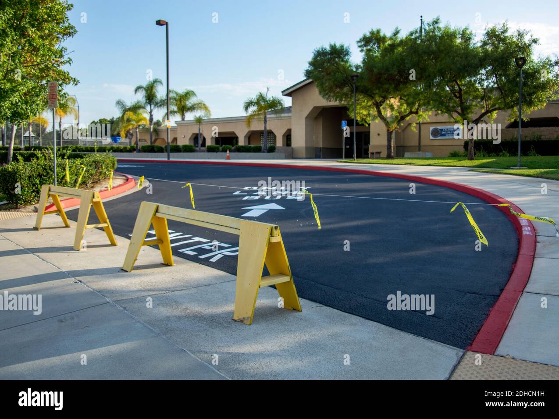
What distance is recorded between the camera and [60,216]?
34.7 feet

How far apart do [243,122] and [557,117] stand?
1191 inches

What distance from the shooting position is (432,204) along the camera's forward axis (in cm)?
1154

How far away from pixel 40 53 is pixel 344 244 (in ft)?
39.2

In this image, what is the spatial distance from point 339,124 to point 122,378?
4558 cm

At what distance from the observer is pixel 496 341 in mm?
4000

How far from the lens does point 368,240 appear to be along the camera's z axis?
8.00 m

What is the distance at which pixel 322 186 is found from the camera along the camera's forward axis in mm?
16197

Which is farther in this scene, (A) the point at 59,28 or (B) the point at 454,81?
(B) the point at 454,81

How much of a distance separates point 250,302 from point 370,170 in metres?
18.0

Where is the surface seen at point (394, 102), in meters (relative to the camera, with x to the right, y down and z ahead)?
(9.27, -8.66, 37.24)

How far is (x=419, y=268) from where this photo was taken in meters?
6.30

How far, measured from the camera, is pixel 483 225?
8960mm

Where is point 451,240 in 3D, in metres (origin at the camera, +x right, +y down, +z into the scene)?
(2.92, 0.52, 7.83)

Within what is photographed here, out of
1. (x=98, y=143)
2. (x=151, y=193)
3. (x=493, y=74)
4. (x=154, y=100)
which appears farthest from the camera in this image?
(x=98, y=143)

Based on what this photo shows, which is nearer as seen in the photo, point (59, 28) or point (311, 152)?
point (59, 28)

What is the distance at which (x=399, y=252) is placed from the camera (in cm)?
719

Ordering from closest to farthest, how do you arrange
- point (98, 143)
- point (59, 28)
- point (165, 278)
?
point (165, 278) < point (59, 28) < point (98, 143)

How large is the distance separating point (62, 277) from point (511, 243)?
269 inches

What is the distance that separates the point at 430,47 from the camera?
28.7 metres

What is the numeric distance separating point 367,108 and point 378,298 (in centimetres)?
3249

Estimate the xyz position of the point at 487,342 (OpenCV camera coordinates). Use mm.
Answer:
(1799, 1156, 3991)

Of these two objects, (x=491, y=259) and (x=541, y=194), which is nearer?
(x=491, y=259)
